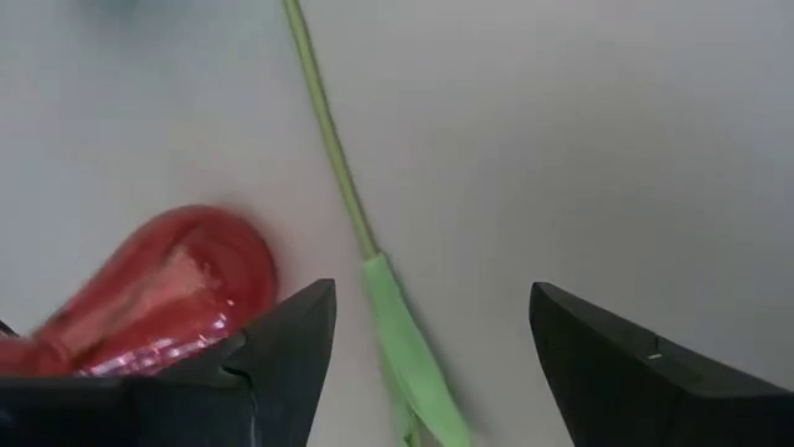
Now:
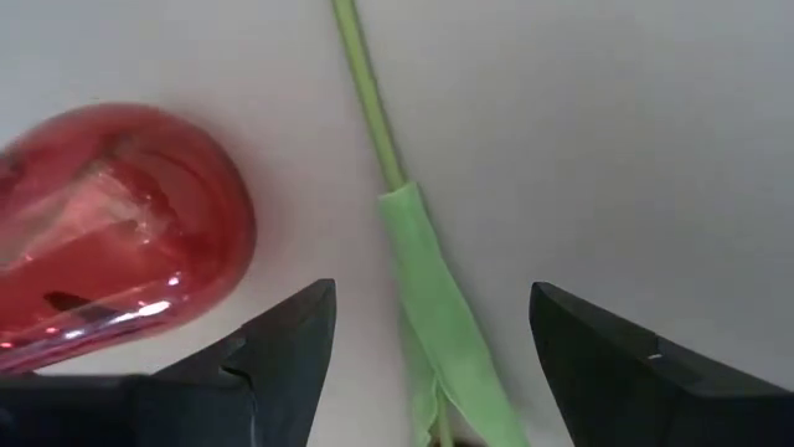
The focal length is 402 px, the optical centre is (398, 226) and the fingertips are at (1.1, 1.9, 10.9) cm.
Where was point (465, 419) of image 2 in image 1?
[431, 431]
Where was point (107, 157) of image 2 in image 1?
[181, 243]
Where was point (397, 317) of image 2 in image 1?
[377, 354]
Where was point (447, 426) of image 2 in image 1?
[418, 439]
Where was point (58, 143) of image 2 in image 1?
[151, 237]
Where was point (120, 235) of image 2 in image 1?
[187, 294]
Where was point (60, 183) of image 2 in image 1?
[152, 262]
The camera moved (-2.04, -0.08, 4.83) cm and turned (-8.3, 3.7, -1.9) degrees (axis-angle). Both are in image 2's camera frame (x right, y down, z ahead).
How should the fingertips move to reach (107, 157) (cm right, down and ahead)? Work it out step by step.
Same point in image 1: (181, 243)
Lens distortion: small
Corrected for the turn = (181, 243) rotated by (8.3, -3.7, 1.9) degrees = (145, 176)
Shift in x = 145 - 107 = 38 px
Pixels from centre = 145 - 398 = -253 px
Depth = (focal length × move right - pixels from centre × move ahead) / shift = (402 × (-2.04) - (-253) × 4.83) / 38 = (-820.08 - (-1221.99)) / 38 = 401.91 / 38 = 10.6 cm
Right of the camera = (x - centre x) × depth / focal length = (107 - 398) × 10.6 / 402 = -7.7 cm
Down from the camera = (y - centre y) × depth / focal length = (157 - 226) × 10.6 / 402 = -1.8 cm
From the fingertips = (right, down, depth) - fingertips = (-7.7, -1.8, 10.6) - (1.1, 1.9, 10.9) = (-8.8, -3.7, -0.3) cm
Would closing now pinch that exact spot? no
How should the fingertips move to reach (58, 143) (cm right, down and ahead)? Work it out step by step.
Same point in image 1: (151, 237)
Lens distortion: small
Corrected for the turn = (151, 237) rotated by (8.3, -3.7, 1.9) degrees = (112, 169)
Shift in x = 112 - 58 = 54 px
Pixels from centre = 112 - 398 = -286 px
Depth = (focal length × move right - pixels from centre × move ahead) / shift = (402 × (-2.04) - (-286) × 4.83) / 54 = (-820.08 - (-1381.38)) / 54 = 561.3 / 54 = 10.4 cm
Right of the camera = (x - centre x) × depth / focal length = (58 - 398) × 10.4 / 402 = -8.8 cm
Down from the camera = (y - centre y) × depth / focal length = (143 - 226) × 10.4 / 402 = -2.1 cm
From the fingertips = (right, down, depth) - fingertips = (-8.8, -2.1, 10.4) - (1.1, 1.9, 10.9) = (-9.9, -4.0, -0.5) cm
Would closing now pinch that exact spot? no
